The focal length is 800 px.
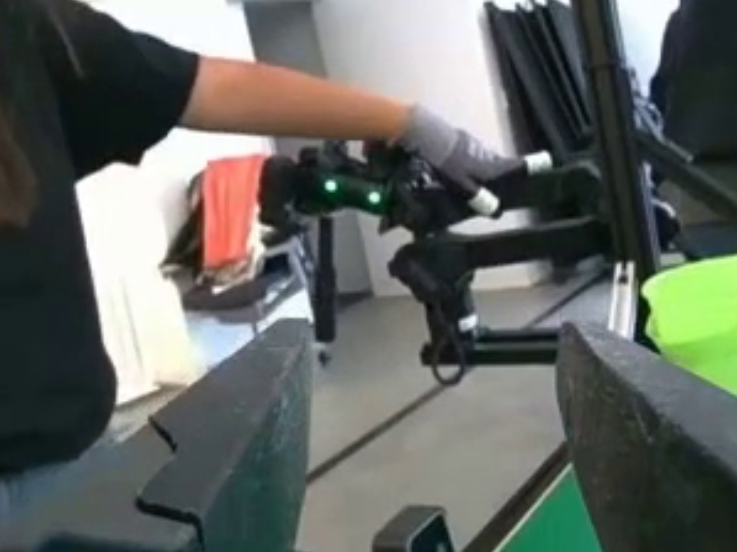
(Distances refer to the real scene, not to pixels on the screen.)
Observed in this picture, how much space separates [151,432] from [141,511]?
13 millimetres

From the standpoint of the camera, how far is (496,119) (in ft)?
16.49

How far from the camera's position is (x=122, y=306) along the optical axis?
4.56m

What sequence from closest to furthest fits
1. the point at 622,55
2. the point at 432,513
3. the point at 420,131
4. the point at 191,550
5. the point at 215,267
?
the point at 191,550
the point at 432,513
the point at 622,55
the point at 420,131
the point at 215,267

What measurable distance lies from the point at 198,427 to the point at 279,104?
81.5cm

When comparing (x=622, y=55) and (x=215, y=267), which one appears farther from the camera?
(x=215, y=267)

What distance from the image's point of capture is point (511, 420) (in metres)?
3.00

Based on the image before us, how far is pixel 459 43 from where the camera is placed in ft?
16.36

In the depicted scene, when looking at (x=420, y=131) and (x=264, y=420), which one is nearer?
(x=264, y=420)

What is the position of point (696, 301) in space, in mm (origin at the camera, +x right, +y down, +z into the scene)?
(274, 21, 667)

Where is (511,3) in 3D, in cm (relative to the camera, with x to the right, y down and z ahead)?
(91.8, -175.0, 504.2)

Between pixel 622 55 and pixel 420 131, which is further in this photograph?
pixel 420 131

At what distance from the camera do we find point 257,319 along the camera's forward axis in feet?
14.22

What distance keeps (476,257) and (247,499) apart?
858 millimetres

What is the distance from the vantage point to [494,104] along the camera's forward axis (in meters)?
5.01

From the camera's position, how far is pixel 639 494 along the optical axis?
0.273 ft

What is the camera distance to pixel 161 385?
15.126 feet

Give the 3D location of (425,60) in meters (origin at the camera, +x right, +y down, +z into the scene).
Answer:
(0.366, -1.393, 5.101)

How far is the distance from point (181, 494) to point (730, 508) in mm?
44

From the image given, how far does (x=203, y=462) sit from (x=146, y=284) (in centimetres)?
465.5

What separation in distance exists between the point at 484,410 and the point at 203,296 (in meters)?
1.81

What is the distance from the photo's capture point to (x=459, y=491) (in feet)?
8.26

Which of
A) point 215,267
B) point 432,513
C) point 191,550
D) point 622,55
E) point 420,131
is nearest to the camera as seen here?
point 191,550
